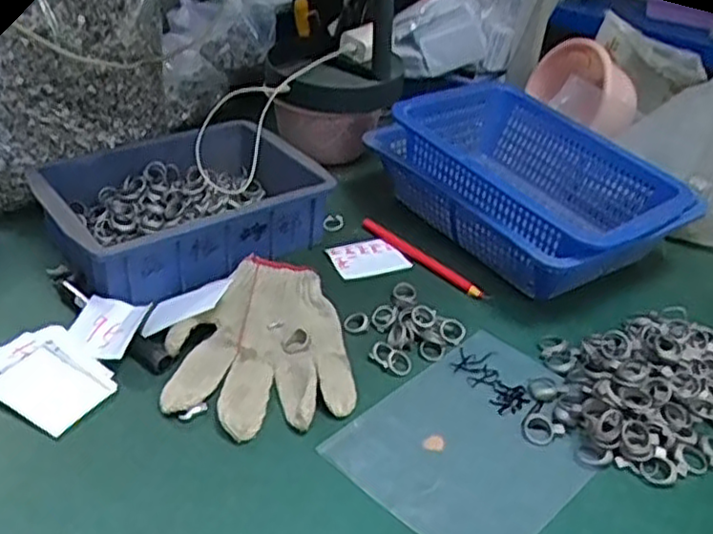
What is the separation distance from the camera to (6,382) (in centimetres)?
52.9

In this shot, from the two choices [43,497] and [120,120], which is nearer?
[43,497]

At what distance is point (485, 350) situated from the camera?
60.2cm

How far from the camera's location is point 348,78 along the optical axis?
0.841 m

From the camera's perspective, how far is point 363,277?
69.3 centimetres

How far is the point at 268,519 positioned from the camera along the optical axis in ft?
1.470

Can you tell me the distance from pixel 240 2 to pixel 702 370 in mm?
786

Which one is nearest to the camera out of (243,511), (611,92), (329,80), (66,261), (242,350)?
(243,511)

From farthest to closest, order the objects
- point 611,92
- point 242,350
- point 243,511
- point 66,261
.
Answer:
point 611,92 → point 66,261 → point 242,350 → point 243,511

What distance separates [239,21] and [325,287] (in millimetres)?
545

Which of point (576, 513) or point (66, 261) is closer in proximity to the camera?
point (576, 513)

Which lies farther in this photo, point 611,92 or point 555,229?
point 611,92

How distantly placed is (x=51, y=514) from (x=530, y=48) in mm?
861

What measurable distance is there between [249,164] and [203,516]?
45.0 centimetres

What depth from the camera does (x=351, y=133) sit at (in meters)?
0.862

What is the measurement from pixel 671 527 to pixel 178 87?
77.6 cm

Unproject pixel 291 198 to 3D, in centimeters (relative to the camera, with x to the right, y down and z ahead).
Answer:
(-6.2, -6.5, 67.6)

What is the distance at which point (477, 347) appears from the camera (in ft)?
1.983

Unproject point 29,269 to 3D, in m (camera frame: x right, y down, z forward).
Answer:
(-0.302, 0.002, 0.654)

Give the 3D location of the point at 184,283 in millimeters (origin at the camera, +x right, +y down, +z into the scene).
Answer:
(-153, 15, 632)

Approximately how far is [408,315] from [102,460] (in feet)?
0.892

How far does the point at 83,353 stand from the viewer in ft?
1.836

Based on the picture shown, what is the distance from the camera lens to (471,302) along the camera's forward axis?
66.5 cm
